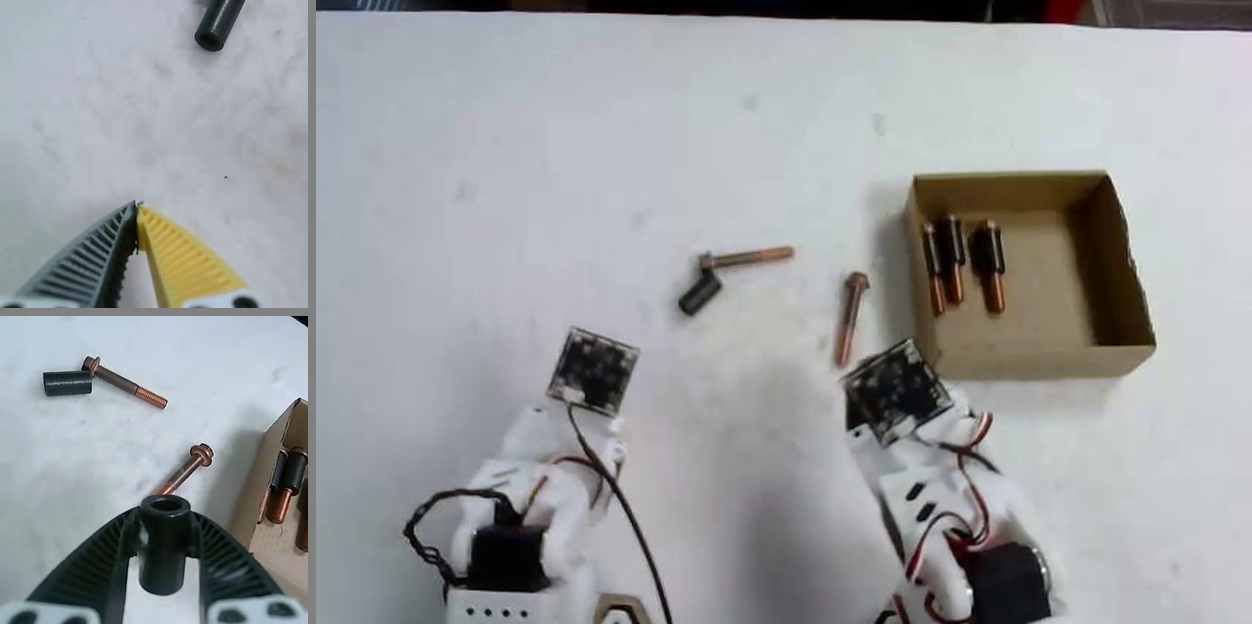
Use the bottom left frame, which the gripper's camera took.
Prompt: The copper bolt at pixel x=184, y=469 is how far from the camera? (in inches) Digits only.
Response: 9.3

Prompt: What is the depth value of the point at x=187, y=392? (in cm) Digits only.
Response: 28.7

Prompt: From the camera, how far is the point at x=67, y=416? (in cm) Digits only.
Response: 24.7

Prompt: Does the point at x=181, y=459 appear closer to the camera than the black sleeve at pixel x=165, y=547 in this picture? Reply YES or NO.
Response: NO.

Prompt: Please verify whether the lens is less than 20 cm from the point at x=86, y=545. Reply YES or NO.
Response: YES.

